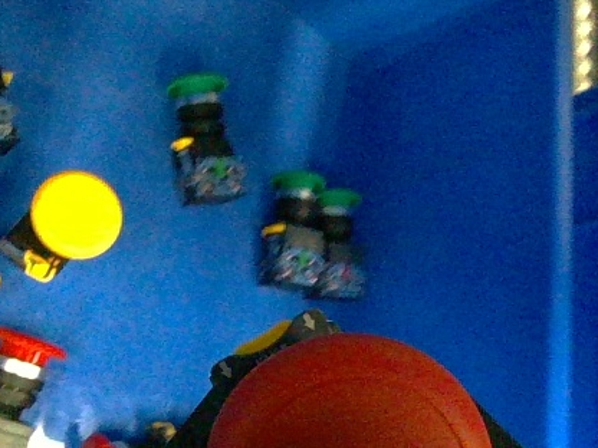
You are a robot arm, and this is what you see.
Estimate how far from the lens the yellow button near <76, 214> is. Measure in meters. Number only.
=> 0.227
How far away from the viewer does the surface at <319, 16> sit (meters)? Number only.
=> 0.427
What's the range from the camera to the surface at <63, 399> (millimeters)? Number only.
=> 268
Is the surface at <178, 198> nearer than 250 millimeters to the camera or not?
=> No
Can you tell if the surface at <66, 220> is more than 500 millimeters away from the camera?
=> No
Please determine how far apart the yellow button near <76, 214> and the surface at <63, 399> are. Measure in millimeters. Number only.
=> 101
